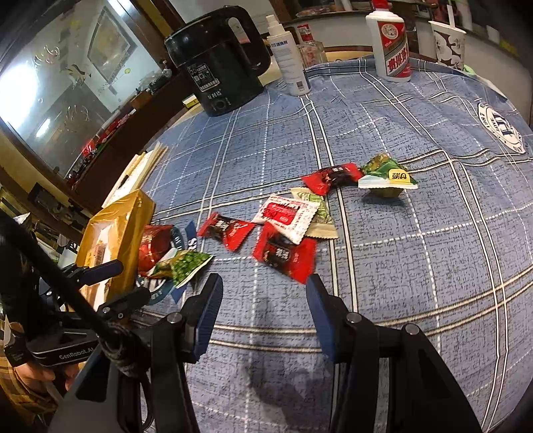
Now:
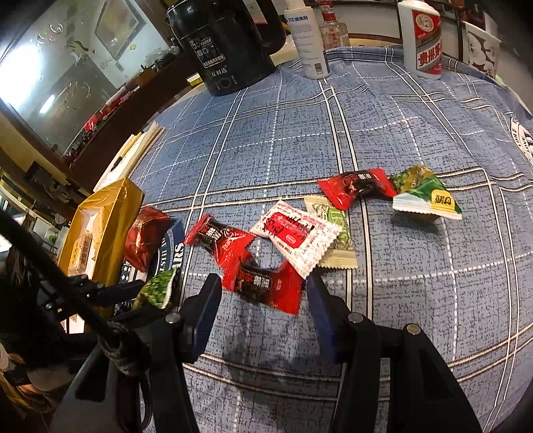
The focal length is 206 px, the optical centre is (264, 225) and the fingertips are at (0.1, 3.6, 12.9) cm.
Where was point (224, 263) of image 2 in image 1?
[232, 247]
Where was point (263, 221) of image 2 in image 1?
[261, 211]
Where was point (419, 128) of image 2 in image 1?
[384, 127]
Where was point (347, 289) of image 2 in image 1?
[331, 255]
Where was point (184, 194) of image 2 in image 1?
[193, 200]
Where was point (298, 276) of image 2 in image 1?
[293, 244]
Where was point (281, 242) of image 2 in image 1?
[277, 222]
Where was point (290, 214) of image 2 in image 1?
[281, 202]
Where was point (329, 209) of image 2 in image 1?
[310, 195]
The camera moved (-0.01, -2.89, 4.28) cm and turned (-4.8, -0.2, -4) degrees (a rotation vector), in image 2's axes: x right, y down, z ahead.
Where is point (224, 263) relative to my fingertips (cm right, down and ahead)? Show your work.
Match in image 1: (232, 247)
Lens distortion: small
Without the rotation = (232, 247) rotated by (4.8, 0.2, 4) degrees = (232, 227)
Shift in y = 227 - 263 = -36 px
Pixels from centre = 227 - 225 = 2 px
Depth = (focal length * move down - pixels from centre * move ahead) / shift = (206 * (-2.89) - 2 * 4.28) / (-36) = (-595.34 - 8.56) / (-36) = -603.9 / (-36) = 16.8 cm
Right of the camera = (x - centre x) * depth / focal length = (224 - 264) * 16.8 / 206 = -3.3 cm
Down from the camera = (y - centre y) * depth / focal length = (263 - 225) * 16.8 / 206 = 3.1 cm
From the fingertips = (right, down, depth) - fingertips = (-3.3, 3.1, 16.8) - (0.1, 3.6, 12.9) = (-3.4, -0.5, 3.9) cm
Between the fingers? no
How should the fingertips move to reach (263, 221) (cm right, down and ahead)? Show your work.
Match in image 1: (261, 211)
Lens distortion: small
Without the rotation = (261, 211) rotated by (4.8, 0.2, 4) degrees = (263, 193)
Shift in y = 193 - 221 = -28 px
Pixels from centre = 193 - 225 = -32 px
Depth = (focal length * move down - pixels from centre * move ahead) / shift = (206 * (-2.89) - (-32) * 4.28) / (-28) = (-595.34 - (-136.96)) / (-28) = -458.38 / (-28) = 16.4 cm
Right of the camera = (x - centre x) * depth / focal length = (263 - 264) * 16.4 / 206 = -0.1 cm
Down from the camera = (y - centre y) * depth / focal length = (221 - 225) * 16.4 / 206 = -0.3 cm
From the fingertips = (right, down, depth) - fingertips = (-0.1, -0.3, 16.4) - (0.1, 3.6, 12.9) = (-0.2, -3.9, 3.5) cm
Between the fingers? no
